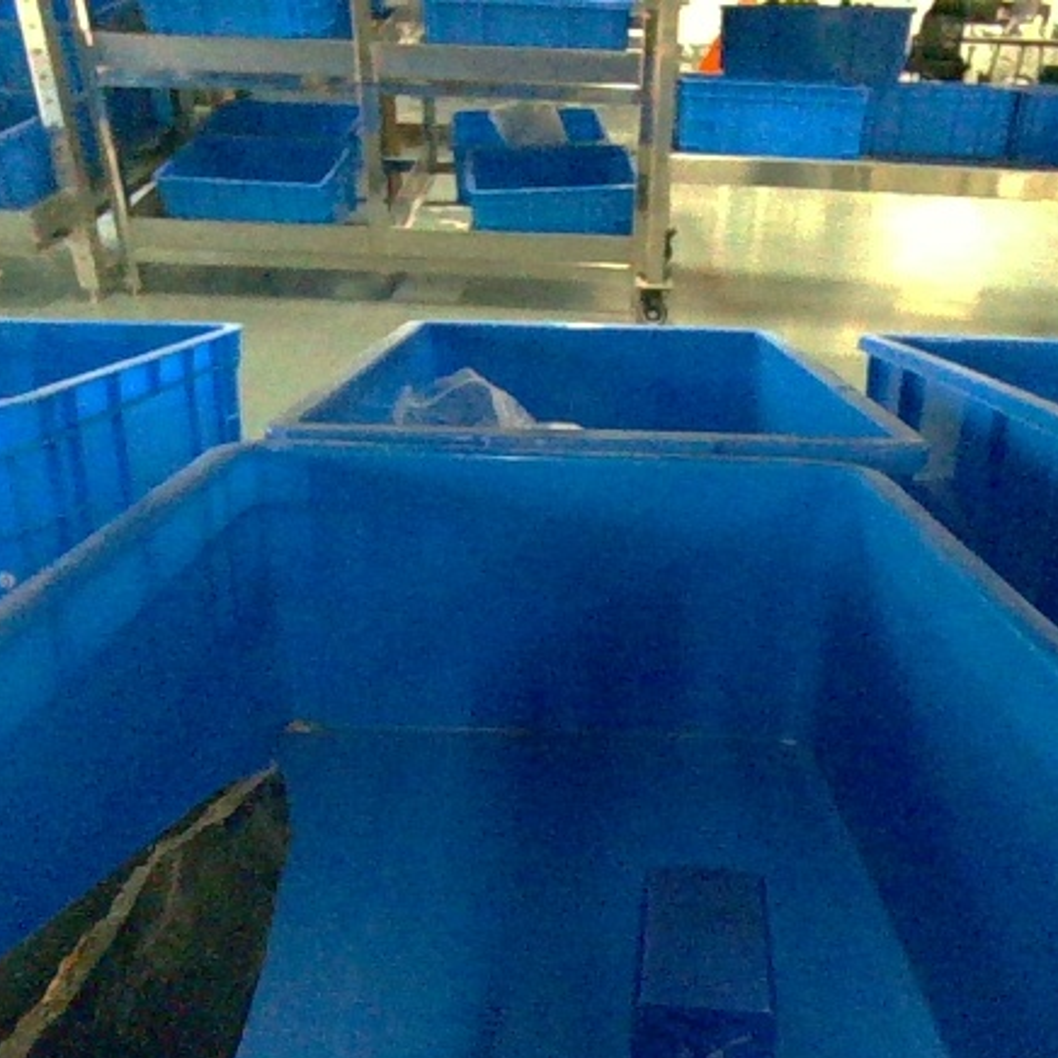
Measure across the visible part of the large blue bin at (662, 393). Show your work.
Physical span ~ 34.9 cm
Edge pixels: (347, 373), (874, 407)
Apparent span = sqrt((874 - 347)**2 + (407 - 373)**2) = 528 px
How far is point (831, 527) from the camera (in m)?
0.487
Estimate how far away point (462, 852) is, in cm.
44.6
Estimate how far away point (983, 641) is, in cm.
33.0
